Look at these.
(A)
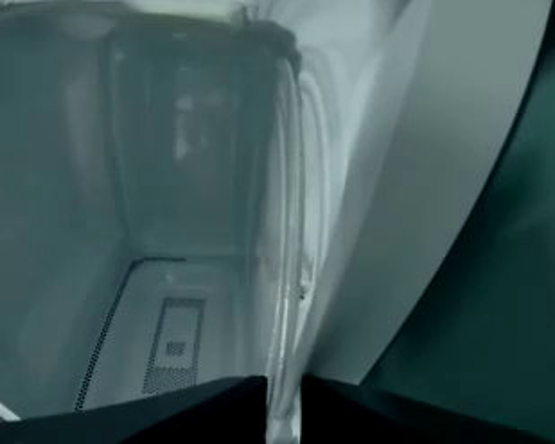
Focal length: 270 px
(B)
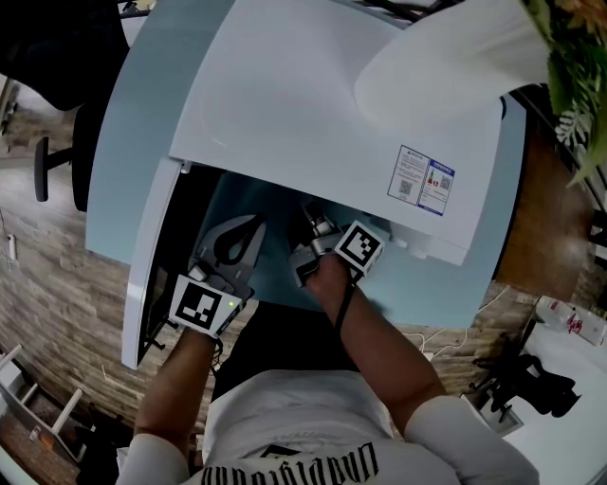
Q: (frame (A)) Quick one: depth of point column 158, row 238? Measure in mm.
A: Roughly 364 mm.
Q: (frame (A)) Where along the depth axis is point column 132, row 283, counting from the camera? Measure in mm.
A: That's 336 mm.
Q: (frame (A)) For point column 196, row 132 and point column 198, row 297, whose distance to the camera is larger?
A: Point column 198, row 297, it's more distant.
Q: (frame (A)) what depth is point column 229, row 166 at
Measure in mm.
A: 312 mm or so.
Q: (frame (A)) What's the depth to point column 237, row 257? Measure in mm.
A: 392 mm.
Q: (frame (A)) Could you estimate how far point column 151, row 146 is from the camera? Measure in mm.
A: Point column 151, row 146 sits about 289 mm away.
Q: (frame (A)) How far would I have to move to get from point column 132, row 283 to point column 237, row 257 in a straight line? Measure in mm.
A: approx 151 mm
